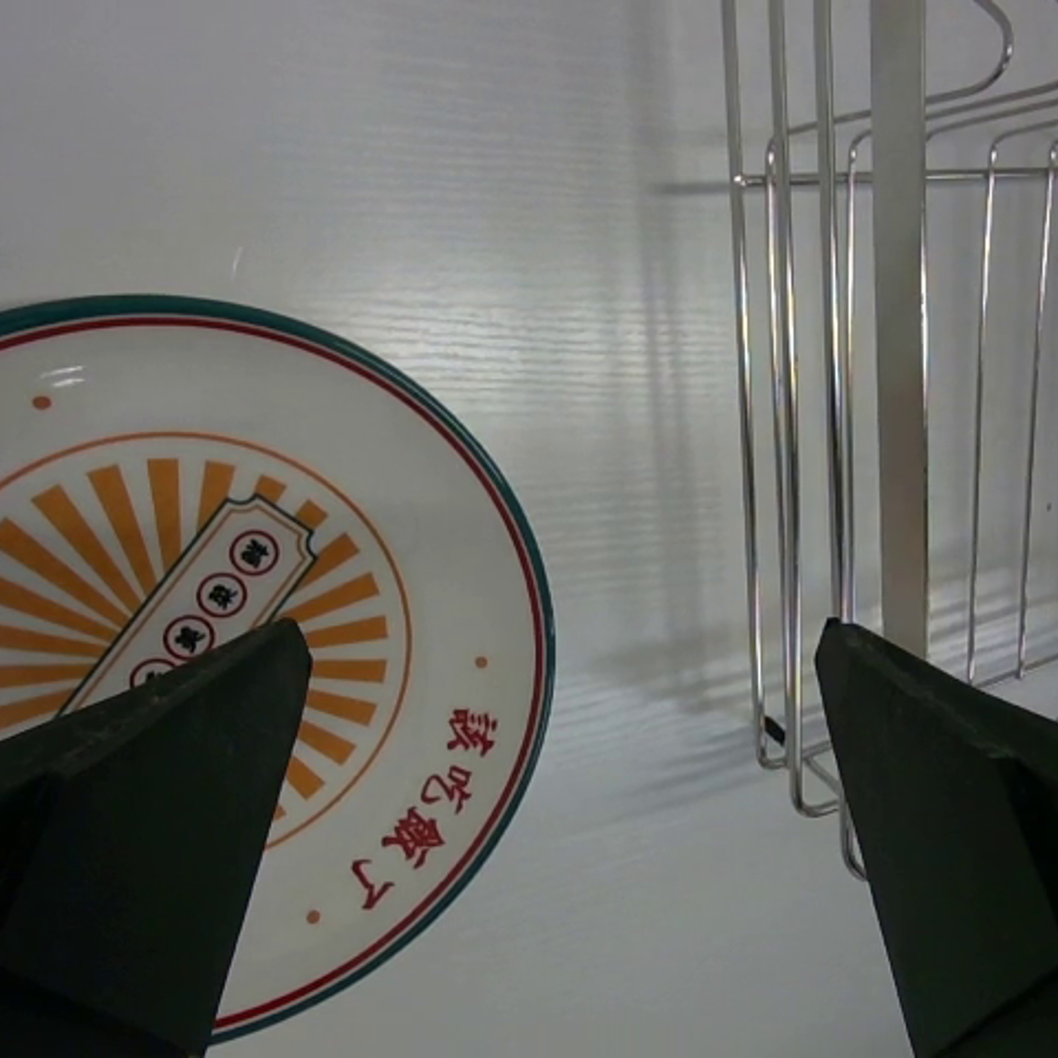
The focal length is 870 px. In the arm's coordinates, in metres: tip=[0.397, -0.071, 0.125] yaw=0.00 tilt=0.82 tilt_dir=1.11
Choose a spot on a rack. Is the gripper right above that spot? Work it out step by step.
Rack: pixel (1052, 329)
Where the gripper would land: (409, 544)
Error right in the image ≈ 0.268 m
Error up in the image ≈ 0.066 m
Image right, in the arm's axes = (cos(yaw), sin(yaw)) = (cos(0.00), sin(0.00)) = (1.000, 0.000)
Image up, in the arm's axes = (-sin(yaw), cos(yaw)) = (0.000, 1.000)
Move = error right × image right + error up × image up = 0.268 × (1.000, 0.000) + 0.066 × (0.000, 1.000) = (0.268, 0.066) m
Goal = tip + move = (0.397, -0.071) + (0.268, 0.066) = (0.665, -0.005) m
Length of the move = √(0.268² + 0.066²) = 0.276 m
Lined up (within 0.02 m)? 0.276 ≥ 0.02, so no
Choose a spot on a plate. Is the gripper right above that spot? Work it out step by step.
Plate: pixel (131, 479)
Where the gripper would land: (409, 544)
Error right in the image ≈ -0.069 m
Error up in the image ≈ 0.022 m
Image right, in the arm's axes = (cos(yaw), sin(yaw)) = (cos(0.00), sin(0.00)) = (1.000, 0.000)
Image up, in the arm's axes = (-sin(yaw), cos(yaw)) = (0.000, 1.000)
Move = error right × image right + error up × image up = -0.069 × (1.000, 0.000) + 0.022 × (0.000, 1.000) = (-0.069, 0.022) m
Goal = tip + move = (0.397, -0.071) + (-0.069, 0.022) = (0.328, -0.049) m
Length of the move = √((-0.069)² + 0.022²) = 0.072 m
Lined up (within 0.02 m)? 0.072 ≥ 0.02, so no
